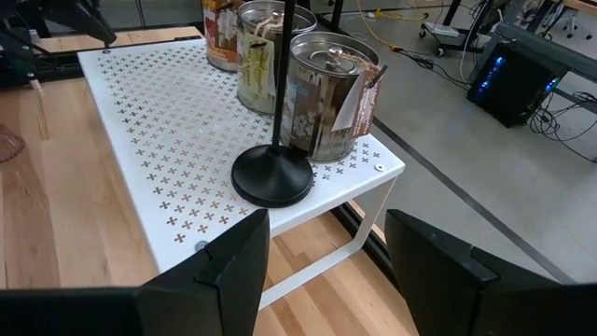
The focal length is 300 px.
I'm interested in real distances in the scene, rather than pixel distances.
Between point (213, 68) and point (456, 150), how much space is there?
2095mm

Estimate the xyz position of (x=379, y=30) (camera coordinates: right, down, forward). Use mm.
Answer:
(891, -1646, 3580)

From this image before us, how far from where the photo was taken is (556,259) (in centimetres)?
154.3

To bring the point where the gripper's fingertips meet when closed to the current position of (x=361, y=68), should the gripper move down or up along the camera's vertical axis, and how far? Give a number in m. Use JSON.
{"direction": "up", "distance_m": 0.094}

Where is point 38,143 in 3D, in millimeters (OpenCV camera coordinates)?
(-399, -38, 447)

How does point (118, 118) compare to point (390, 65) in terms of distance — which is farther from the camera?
point (390, 65)

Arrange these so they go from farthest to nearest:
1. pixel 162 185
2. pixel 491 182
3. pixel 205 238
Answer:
1. pixel 491 182
2. pixel 162 185
3. pixel 205 238

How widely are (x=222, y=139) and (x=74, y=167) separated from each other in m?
0.29

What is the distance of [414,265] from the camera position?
8.3 cm

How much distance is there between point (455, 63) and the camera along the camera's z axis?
3.17 metres

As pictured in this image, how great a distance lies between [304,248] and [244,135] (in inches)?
6.98

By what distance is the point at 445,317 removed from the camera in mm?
70

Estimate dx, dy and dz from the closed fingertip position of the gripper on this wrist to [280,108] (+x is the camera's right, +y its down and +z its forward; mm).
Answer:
(-28, -61, 107)

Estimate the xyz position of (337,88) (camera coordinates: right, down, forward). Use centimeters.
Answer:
(2.5, -6.0, 22.6)

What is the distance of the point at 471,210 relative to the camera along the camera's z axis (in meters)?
1.71

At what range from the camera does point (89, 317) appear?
0.03 metres

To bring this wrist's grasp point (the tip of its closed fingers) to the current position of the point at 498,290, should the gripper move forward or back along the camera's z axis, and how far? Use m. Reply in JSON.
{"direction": "back", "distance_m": 0.055}

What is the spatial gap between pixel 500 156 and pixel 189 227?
242.8 cm

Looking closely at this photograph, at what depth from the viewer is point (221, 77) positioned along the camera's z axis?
359 millimetres

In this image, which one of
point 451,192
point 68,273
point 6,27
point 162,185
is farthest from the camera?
point 451,192

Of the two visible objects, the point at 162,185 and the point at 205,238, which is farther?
the point at 162,185

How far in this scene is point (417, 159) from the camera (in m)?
1.97

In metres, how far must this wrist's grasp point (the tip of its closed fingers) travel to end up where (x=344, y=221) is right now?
0.32

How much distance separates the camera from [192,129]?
28.6 centimetres

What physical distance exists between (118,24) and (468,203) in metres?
3.15

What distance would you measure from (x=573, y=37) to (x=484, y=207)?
233.4 cm

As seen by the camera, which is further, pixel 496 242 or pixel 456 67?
pixel 456 67
